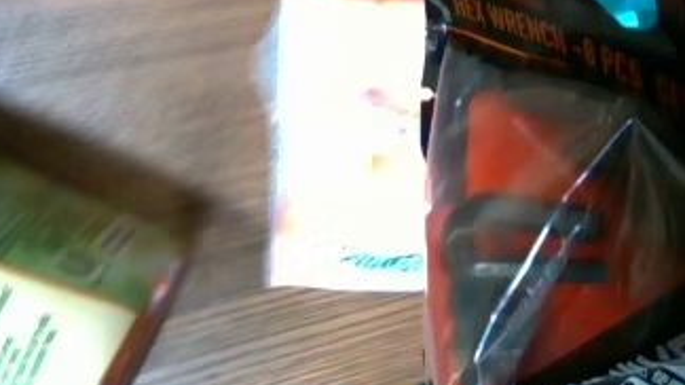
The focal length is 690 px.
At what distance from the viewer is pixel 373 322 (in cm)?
20.1

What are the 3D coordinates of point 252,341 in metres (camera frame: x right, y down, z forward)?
(-0.024, 0.042, 0.200)

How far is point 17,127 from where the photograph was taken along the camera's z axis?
191 millimetres

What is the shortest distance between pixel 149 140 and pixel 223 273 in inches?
1.60

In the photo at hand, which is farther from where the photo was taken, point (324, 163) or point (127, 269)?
point (324, 163)

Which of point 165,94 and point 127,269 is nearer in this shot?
point 127,269

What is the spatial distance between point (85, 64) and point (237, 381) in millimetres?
94

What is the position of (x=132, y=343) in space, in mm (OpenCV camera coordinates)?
(-40, 29, 143)

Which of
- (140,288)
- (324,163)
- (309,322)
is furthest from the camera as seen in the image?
(309,322)

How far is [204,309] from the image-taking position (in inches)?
7.81

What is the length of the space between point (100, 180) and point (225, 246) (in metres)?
0.04

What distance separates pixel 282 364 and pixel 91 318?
7.5 centimetres

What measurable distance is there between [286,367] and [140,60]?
9.2 centimetres

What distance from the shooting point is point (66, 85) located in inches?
7.52

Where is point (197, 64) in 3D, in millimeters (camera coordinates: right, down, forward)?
(-37, -34, 192)

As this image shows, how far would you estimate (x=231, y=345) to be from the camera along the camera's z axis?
0.656 feet

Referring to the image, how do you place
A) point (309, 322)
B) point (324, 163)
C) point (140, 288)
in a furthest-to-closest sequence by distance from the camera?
point (309, 322), point (324, 163), point (140, 288)

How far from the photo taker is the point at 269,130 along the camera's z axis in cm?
19.5

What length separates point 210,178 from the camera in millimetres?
195

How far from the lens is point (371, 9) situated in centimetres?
17.7

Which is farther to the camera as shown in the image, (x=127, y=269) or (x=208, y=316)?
(x=208, y=316)

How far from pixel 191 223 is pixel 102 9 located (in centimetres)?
5.9

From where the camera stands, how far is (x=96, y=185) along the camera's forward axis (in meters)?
0.19
